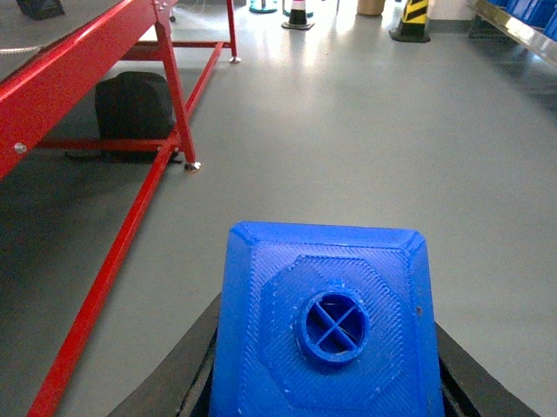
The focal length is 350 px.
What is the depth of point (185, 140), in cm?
161.5
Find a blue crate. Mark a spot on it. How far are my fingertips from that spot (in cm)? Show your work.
Where the fingertips would meet: at (316, 296), depth: about 10.0 cm
Blue crate: at (327, 325), depth: about 6.5 cm
Forward = object depth - fingertip depth = 6.5 - 10.0 = -3.5 cm
Right of the fingertips: about -0.1 cm
Down from the fingertips: about -0.2 cm
Straight-line distance = sqrt(forward^2 + right^2 + down^2) = sqrt((-3.5)^2 + (-0.1)^2 + (-0.2)^2) = 3.5 cm
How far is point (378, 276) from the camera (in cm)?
7.0
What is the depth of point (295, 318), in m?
0.065
